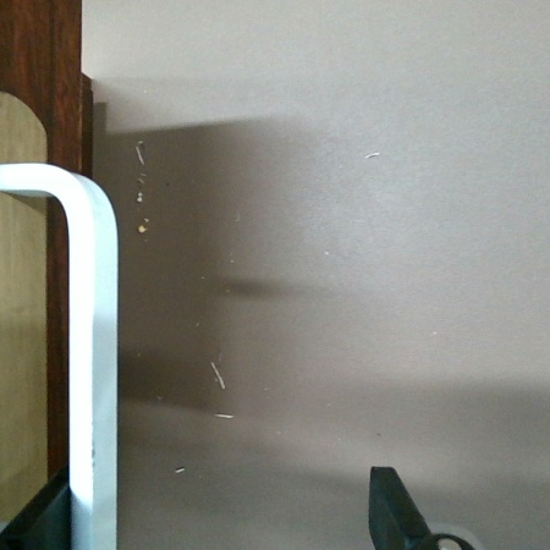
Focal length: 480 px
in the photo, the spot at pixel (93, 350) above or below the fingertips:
above
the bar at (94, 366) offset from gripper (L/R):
left: 3.5 cm
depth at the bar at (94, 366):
12.9 cm
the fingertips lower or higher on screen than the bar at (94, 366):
lower
